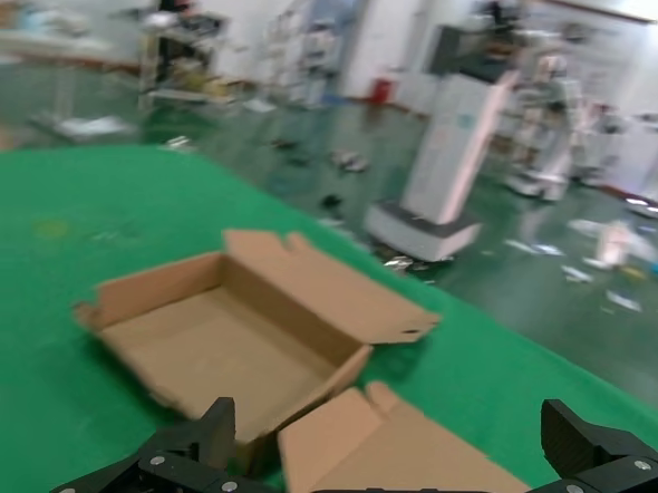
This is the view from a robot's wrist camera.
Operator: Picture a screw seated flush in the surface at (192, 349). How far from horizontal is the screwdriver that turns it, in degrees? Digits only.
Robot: 89
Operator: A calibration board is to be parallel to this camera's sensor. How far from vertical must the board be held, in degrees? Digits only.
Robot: 25
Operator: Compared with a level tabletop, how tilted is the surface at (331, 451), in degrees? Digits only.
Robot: 32
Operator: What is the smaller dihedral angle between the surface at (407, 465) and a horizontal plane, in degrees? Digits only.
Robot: 12
